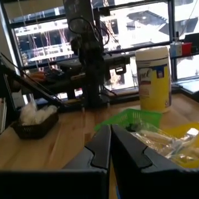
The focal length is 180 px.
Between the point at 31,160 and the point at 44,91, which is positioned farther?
the point at 44,91

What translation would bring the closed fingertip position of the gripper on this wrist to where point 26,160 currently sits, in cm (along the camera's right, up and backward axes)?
(-19.5, -13.9, -34.6)

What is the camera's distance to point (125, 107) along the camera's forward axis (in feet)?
2.340

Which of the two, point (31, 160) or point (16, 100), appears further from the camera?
point (16, 100)

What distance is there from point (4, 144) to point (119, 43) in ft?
10.665

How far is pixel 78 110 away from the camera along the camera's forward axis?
29.92 inches

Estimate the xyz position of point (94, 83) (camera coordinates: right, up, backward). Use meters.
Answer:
(-0.015, 0.048, -0.547)

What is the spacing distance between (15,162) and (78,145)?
166 millimetres

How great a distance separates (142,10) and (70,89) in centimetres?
295.4

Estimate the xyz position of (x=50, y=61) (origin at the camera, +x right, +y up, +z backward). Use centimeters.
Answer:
(-93.4, 72.6, -336.0)

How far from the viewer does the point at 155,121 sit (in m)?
0.472

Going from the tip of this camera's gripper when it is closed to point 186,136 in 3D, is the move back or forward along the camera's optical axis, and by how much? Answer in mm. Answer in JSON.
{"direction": "forward", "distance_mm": 249}

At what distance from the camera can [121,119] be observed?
1.699 ft

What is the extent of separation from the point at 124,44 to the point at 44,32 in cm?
151.2

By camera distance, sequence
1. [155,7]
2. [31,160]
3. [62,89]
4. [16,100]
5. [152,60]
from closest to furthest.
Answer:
[31,160], [152,60], [16,100], [62,89], [155,7]

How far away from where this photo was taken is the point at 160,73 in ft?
1.825

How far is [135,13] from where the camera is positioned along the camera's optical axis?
11.033 feet

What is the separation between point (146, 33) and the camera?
3465mm

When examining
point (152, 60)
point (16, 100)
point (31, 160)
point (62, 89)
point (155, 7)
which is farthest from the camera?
point (155, 7)

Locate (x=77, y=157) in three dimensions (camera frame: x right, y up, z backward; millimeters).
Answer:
(-8, -21, -65)

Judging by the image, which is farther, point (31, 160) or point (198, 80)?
point (198, 80)

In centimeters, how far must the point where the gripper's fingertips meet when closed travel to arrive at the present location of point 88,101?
66.2

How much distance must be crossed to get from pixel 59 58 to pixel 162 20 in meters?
2.087

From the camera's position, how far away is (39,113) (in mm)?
598

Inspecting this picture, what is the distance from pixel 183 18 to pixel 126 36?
1.107 m

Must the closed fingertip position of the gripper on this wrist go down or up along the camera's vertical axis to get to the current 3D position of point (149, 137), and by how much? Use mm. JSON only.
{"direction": "down", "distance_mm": 55}

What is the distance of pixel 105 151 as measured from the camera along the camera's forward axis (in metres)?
0.070
